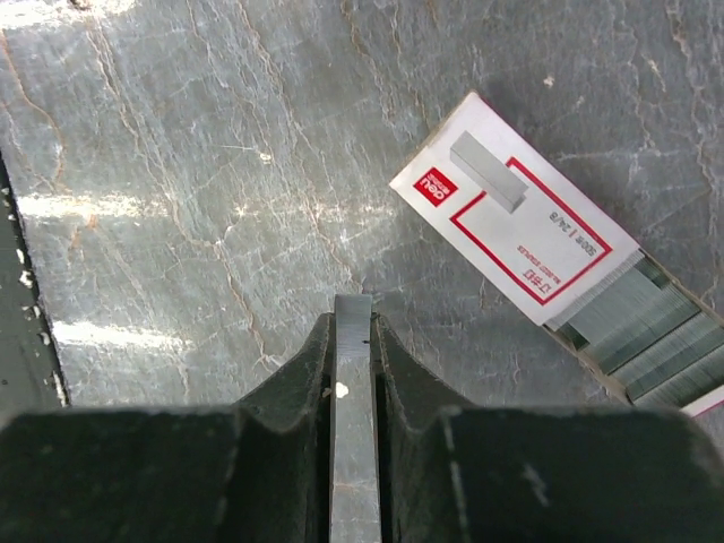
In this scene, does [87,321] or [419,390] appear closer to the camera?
[419,390]

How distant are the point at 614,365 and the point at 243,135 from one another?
0.151 meters

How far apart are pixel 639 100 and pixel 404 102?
0.069 meters

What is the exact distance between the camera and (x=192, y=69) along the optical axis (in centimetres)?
15.7

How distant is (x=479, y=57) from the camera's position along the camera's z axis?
133 mm

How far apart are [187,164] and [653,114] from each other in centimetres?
15.8

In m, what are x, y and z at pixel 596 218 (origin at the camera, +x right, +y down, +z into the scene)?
(0.069, -0.016, 0.128)

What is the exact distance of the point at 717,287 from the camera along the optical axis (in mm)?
138

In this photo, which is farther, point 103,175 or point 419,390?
point 103,175

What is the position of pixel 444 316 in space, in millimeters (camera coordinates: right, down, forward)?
(31, 16, 164)

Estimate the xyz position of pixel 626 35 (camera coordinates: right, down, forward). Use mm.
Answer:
(75, -66, 123)

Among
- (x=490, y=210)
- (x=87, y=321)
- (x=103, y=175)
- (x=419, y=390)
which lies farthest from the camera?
(x=87, y=321)

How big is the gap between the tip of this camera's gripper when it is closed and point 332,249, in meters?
0.033

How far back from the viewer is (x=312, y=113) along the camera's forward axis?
0.497 feet

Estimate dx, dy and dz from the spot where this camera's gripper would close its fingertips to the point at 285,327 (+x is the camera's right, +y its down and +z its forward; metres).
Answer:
(-0.029, 0.005, 0.034)

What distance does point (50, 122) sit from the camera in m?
0.178

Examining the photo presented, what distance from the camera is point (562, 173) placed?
0.138 meters

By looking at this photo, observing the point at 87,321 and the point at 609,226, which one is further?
the point at 87,321

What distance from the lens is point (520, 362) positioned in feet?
0.535

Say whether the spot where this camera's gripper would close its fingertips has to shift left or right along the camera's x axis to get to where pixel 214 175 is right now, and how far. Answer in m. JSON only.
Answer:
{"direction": "left", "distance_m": 0.053}

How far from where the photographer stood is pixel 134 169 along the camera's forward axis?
176mm

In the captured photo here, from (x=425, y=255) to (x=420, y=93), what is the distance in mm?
54

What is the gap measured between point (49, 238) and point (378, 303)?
15.4 cm

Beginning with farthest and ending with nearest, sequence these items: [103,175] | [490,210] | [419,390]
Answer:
[103,175] > [490,210] > [419,390]

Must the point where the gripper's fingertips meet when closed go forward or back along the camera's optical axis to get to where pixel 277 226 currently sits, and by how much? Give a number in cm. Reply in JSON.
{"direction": "forward", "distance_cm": 2.0}

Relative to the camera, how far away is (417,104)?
142 millimetres

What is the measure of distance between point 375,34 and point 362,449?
0.536 feet
